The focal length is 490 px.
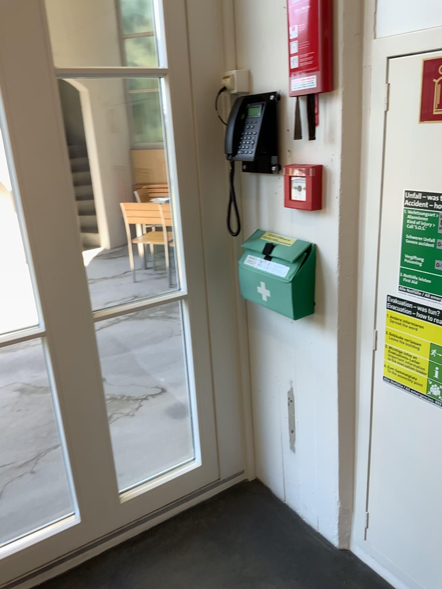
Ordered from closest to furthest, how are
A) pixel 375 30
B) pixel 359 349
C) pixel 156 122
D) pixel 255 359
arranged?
pixel 375 30 < pixel 359 349 < pixel 255 359 < pixel 156 122

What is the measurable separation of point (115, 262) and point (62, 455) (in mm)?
1345

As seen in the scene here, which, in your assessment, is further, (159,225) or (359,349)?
(159,225)

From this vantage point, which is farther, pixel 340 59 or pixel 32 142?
pixel 32 142

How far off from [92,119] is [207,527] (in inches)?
94.2

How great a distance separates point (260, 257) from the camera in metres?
1.72

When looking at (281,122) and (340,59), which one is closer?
(340,59)

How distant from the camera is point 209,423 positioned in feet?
6.88

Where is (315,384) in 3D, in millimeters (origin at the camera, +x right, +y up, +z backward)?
(339, -342, -1752)

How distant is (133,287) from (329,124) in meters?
2.00

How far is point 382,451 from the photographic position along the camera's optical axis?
5.23ft

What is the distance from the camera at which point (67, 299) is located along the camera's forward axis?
163 cm

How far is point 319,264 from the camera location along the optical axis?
1.58 metres

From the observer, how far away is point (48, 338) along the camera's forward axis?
5.31 ft

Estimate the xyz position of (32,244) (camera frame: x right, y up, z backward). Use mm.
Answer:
(-583, 137, -1528)

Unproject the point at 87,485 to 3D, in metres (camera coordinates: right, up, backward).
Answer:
(-0.49, -0.73, -1.83)

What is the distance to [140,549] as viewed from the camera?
6.29 ft

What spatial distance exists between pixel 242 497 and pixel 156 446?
1.78 feet

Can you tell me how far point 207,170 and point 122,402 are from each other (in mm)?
1634

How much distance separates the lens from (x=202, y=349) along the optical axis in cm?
199

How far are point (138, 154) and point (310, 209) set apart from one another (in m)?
1.42

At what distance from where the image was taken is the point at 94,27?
2711 mm

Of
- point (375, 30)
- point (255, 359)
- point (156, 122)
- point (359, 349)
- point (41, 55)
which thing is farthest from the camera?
point (156, 122)
